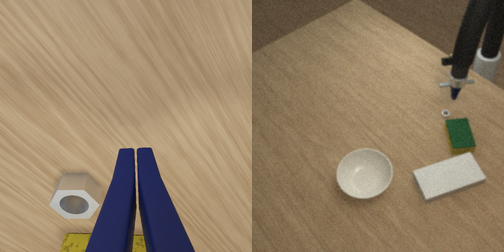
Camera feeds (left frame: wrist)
The nut located at (74, 203) on the left side of the tool?
Yes
Tell me the along-axis distance from the gripper's tips to the nut located at (74, 203).
Around 2.8cm
